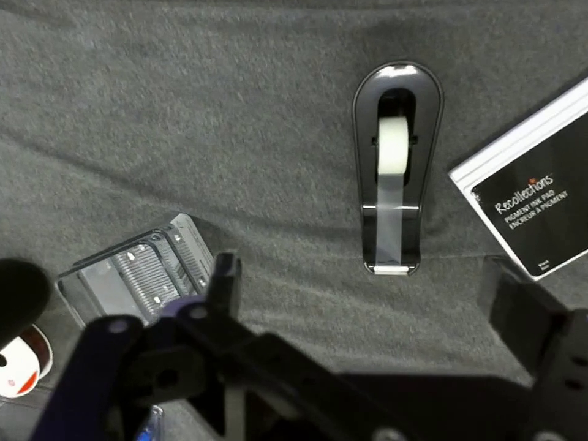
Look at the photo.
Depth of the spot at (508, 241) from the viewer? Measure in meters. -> The estimated depth of the spot at (508, 241) from the camera is 0.395m.
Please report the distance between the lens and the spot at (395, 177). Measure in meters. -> The spot at (395, 177) lies at roughly 0.350m from the camera.
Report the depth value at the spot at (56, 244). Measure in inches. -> In camera coordinates, the spot at (56, 244) has a depth of 18.6in.
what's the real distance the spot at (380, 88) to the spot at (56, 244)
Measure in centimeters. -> Taking depth into account, the spot at (380, 88) and the spot at (56, 244) are 36.9cm apart.
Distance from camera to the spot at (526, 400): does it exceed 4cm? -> Yes.
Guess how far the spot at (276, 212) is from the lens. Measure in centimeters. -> The camera sees the spot at (276, 212) at a depth of 42.6cm.
